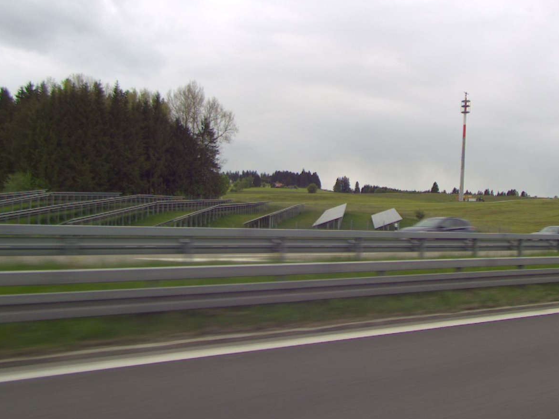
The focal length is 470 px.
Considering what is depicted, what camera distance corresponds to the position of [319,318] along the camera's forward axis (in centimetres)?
701

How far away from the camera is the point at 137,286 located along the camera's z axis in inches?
268

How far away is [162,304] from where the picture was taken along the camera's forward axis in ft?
20.3

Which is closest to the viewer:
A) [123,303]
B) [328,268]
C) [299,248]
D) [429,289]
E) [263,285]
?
[123,303]

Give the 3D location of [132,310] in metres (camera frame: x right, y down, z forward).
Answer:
(-1.85, 1.23, 6.03)

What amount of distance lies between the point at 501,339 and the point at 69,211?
68.6 meters

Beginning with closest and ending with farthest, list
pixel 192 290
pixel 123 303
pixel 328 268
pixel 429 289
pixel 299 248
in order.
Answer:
1. pixel 123 303
2. pixel 192 290
3. pixel 328 268
4. pixel 429 289
5. pixel 299 248

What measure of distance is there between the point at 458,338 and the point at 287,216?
63963 mm

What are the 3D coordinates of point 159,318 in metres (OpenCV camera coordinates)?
(-1.56, 1.37, 6.22)

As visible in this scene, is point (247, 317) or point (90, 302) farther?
point (247, 317)

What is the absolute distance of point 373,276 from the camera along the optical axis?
25.5 ft

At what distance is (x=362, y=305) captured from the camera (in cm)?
747

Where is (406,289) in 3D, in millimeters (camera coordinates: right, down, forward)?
(2244, 1348, 8121)

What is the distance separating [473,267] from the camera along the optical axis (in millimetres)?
10277

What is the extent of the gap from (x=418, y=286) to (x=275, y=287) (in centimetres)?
289

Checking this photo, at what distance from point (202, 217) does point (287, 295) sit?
5213 cm

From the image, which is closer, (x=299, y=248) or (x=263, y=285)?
(x=263, y=285)

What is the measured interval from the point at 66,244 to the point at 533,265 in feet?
34.0

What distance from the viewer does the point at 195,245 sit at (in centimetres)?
946

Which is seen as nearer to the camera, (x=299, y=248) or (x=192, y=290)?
(x=192, y=290)

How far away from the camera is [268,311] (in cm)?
683

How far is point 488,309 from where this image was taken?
27.9 feet

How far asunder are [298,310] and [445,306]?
115 inches
